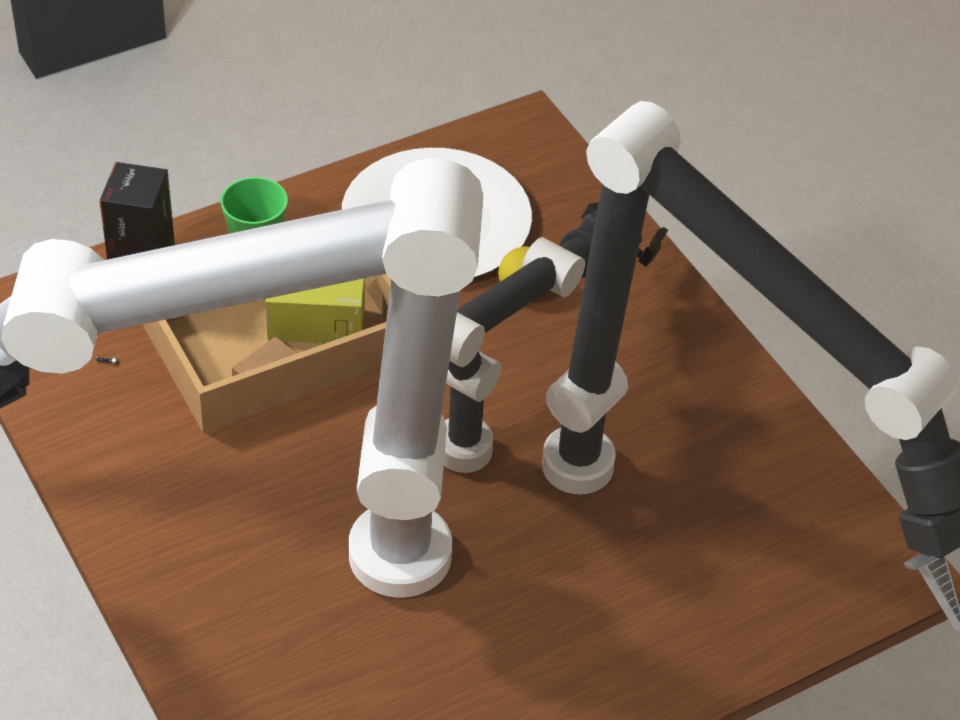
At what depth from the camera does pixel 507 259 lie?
8.996ft

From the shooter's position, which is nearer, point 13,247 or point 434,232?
point 434,232

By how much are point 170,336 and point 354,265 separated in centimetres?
61.6

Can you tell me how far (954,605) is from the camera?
2.224m

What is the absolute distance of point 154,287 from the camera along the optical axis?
207.6cm

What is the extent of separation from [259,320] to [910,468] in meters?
0.941

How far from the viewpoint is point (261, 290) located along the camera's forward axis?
81.55 inches

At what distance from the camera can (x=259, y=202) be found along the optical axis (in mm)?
2805

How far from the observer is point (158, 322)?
262.0 cm

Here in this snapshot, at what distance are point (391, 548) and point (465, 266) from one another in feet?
1.643

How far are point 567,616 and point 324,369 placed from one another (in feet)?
1.508

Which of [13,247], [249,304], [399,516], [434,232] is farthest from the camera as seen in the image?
[13,247]

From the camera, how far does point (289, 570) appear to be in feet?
8.080

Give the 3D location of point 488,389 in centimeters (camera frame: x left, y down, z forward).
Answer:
(-1.0, 3.5, 247.9)

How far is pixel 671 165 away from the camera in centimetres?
214.0

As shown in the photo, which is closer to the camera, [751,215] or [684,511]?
[684,511]

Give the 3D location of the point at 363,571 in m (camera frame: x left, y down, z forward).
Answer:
(0.137, 0.249, 2.428)

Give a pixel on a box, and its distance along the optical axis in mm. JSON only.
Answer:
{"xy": [317, 313], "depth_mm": 2659}
